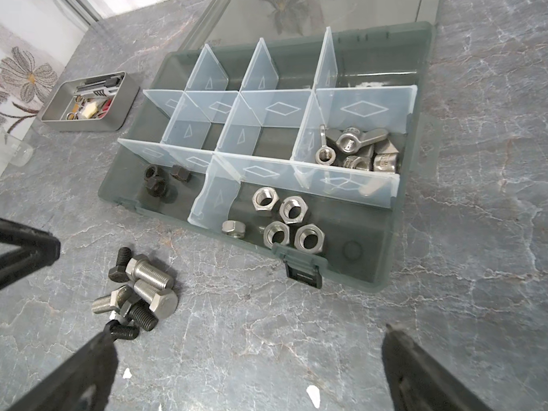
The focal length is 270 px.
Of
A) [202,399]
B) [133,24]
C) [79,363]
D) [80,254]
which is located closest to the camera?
[79,363]

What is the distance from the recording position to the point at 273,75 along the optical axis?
30.1cm

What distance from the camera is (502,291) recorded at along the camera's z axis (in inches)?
7.44

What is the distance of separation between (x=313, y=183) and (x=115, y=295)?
22.1 centimetres

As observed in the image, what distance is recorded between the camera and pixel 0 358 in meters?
0.320

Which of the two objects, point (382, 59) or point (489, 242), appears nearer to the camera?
point (489, 242)

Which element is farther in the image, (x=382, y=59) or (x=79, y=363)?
(x=382, y=59)

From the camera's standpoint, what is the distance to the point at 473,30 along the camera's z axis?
260mm

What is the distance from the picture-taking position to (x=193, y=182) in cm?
30.6

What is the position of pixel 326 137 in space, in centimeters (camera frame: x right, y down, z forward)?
(4.7, -5.9, 25.2)

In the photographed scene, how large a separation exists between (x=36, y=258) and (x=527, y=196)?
13.89 inches

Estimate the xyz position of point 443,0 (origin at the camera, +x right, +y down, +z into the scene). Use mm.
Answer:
(167, -190, 282)

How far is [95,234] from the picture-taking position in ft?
1.112

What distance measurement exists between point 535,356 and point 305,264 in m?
0.135

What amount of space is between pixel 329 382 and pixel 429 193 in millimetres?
150

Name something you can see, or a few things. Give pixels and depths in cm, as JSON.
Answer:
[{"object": "screws", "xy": [145, 285], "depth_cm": 26.5}]

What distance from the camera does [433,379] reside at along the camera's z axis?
0.259 ft

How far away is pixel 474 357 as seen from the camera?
0.598ft
